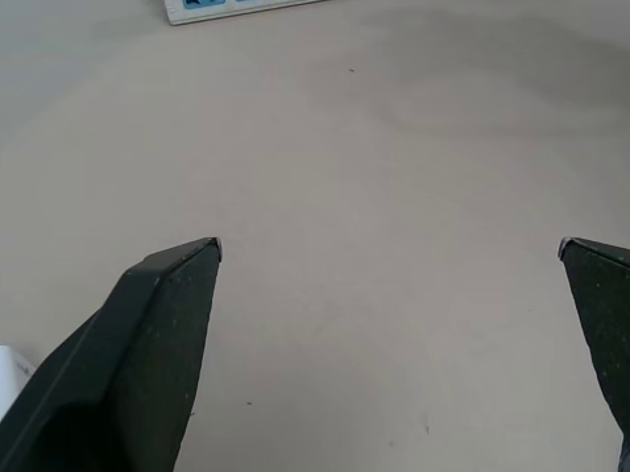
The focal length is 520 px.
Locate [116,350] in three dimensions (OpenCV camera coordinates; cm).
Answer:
(-2.4, 1.4, 6.5)

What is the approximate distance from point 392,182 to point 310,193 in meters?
0.048

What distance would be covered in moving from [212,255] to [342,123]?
243mm

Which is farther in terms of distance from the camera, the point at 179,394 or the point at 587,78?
the point at 587,78

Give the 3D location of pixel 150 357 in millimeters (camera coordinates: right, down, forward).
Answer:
(-22, 16, 71)

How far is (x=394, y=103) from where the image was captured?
33.8cm

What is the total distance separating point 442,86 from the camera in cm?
34.7

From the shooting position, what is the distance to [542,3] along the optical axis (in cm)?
40.1

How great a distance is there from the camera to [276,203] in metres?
0.291

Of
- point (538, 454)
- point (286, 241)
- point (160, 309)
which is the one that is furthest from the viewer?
point (286, 241)

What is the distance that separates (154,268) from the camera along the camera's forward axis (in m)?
0.081

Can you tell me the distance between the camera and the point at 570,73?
13.93 inches

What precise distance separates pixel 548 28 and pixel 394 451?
1.089 ft

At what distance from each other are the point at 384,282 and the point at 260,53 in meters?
0.201

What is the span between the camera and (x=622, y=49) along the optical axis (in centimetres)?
36.8

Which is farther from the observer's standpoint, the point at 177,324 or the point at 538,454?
the point at 538,454

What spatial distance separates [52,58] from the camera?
371 millimetres

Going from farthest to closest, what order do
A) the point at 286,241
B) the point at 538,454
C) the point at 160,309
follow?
the point at 286,241, the point at 538,454, the point at 160,309

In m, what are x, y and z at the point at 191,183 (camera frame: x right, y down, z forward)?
(-0.070, -0.030, 0.300)

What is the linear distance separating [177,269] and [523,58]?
35.5 centimetres

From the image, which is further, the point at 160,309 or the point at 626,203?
the point at 626,203

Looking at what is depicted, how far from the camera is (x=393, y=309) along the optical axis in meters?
0.254

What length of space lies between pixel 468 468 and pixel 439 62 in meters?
0.265
